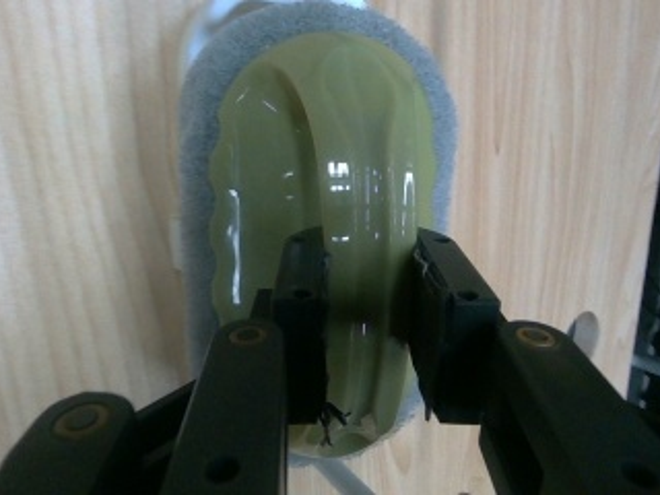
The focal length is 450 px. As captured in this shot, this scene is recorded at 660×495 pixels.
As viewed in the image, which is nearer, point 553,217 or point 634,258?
point 553,217

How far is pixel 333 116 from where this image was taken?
0.095 meters

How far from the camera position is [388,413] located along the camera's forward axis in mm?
101

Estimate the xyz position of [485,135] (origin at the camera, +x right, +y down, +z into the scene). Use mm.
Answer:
(77, -56, 223)

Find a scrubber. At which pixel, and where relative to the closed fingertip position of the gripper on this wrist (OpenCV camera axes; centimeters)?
[328,135], offset (-0.7, -3.2, -1.8)

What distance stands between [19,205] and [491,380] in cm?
12.9

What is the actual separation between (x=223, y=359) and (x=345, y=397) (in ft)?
0.135

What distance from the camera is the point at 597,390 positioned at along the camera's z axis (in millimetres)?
61

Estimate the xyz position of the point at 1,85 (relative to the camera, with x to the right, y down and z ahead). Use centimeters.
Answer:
(-8.7, -4.3, 11.6)

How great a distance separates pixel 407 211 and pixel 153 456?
0.216 feet

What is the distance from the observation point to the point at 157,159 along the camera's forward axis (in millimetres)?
141

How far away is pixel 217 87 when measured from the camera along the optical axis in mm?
109

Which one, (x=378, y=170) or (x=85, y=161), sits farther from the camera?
(x=85, y=161)

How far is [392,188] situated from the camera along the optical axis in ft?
0.314

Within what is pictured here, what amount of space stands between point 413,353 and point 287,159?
5.1 centimetres

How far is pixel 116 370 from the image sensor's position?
0.147 metres

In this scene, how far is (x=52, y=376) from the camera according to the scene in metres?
0.137

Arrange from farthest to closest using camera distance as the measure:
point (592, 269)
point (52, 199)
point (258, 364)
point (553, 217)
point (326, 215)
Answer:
point (592, 269) → point (553, 217) → point (52, 199) → point (326, 215) → point (258, 364)
